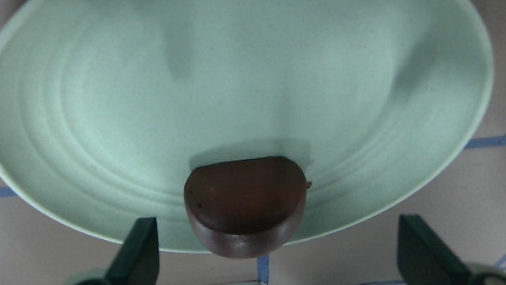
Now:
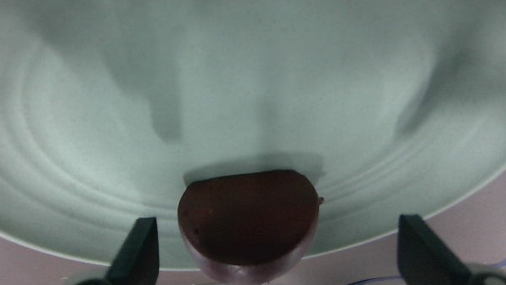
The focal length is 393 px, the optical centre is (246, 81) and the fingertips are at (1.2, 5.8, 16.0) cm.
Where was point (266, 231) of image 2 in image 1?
[261, 206]
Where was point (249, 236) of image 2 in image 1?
[245, 211]
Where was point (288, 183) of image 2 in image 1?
[280, 167]
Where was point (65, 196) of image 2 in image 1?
[87, 176]
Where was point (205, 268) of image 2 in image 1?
[207, 241]
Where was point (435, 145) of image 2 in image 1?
[404, 132]
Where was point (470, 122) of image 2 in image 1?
[431, 108]
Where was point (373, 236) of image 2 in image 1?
[358, 219]
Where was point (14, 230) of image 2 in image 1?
[44, 202]
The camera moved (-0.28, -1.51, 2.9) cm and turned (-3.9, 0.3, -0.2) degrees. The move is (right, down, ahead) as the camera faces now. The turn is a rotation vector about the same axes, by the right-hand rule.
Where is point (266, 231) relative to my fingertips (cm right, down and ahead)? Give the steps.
In image 1: (261, 206)
Lens distortion: small
Corrected for the turn = (261, 206) rotated by (3.9, -0.3, 0.2) degrees = (258, 177)
Disparity in y = 177 - 231 = -54 px
Pixels from centre = 177 - 81 = 96 px
Depth = (focal length * move down - pixels from centre * move ahead) / disparity = (393 * (-1.51) - 96 * 2.9) / (-54) = (-593.43 - 278.4) / (-54) = -871.83 / (-54) = 16.1 cm
Right of the camera = (x - centre x) * depth / focal length = (266 - 246) * 16.1 / 393 = 0.8 cm
Down from the camera = (y - centre y) * depth / focal length = (231 - 81) * 16.1 / 393 = 6.1 cm
Offset = (right, down, depth) - fingertips = (0.8, 6.1, 16.1) - (1.2, 5.8, 16.0) = (-0.4, 0.3, 0.1) cm
Between the fingers? yes
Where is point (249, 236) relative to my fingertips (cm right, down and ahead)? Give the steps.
In image 1: (245, 211)
Lens distortion: small
Corrected for the turn = (245, 211) rotated by (3.9, -0.3, 0.2) degrees = (243, 182)
Disparity in y = 182 - 236 = -54 px
Pixels from centre = 182 - 81 = 101 px
Depth = (focal length * move down - pixels from centre * move ahead) / disparity = (393 * (-1.51) - 101 * 2.9) / (-54) = (-593.43 - 292.9) / (-54) = -886.33 / (-54) = 16.4 cm
Right of the camera = (x - centre x) * depth / focal length = (249 - 246) * 16.4 / 393 = 0.1 cm
Down from the camera = (y - centre y) * depth / focal length = (236 - 81) * 16.4 / 393 = 6.5 cm
Offset = (right, down, depth) - fingertips = (0.1, 6.5, 16.4) - (1.2, 5.8, 16.0) = (-1.1, 0.7, 0.4) cm
Between the fingers? yes
